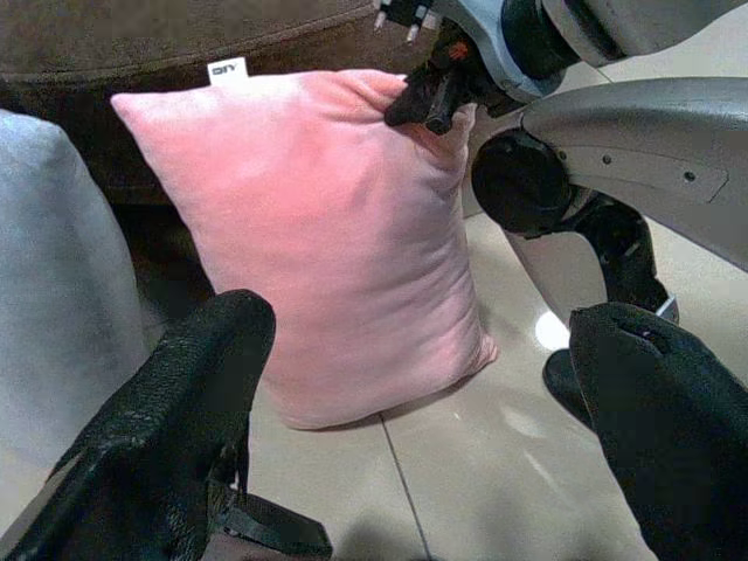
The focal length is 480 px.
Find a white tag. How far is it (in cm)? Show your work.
Position in the image: (224, 73)
Edges: (209, 75), (246, 68)
Size in the image = sqrt((246 - 209)**2 + (75 - 68)**2) = 38 px
True size ~ 3.0 cm
Depth = focal length * true size / size in the image = 480 * 3.0 / 38 = 37.9 cm
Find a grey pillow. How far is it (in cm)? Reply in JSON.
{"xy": [71, 332], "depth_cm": 43.6}
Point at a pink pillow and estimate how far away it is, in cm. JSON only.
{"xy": [316, 207], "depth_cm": 36.6}
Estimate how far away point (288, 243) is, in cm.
37.8
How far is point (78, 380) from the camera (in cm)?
46.3
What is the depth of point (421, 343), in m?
0.497
